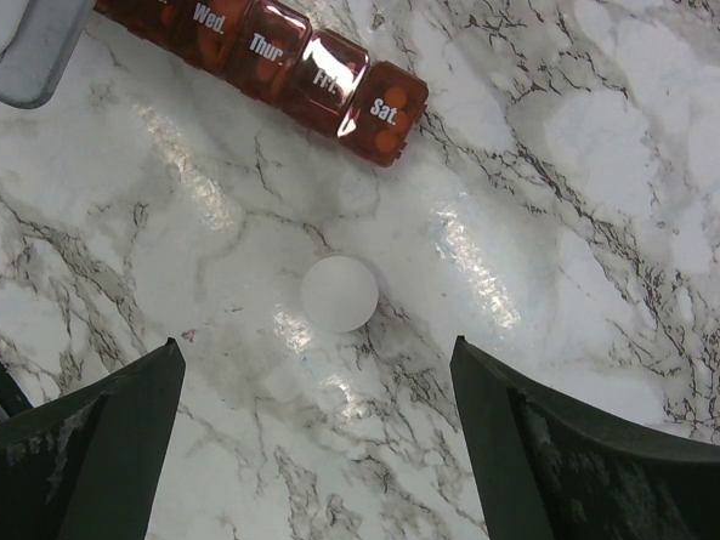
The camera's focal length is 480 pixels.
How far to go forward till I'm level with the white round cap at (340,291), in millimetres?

72 millimetres.

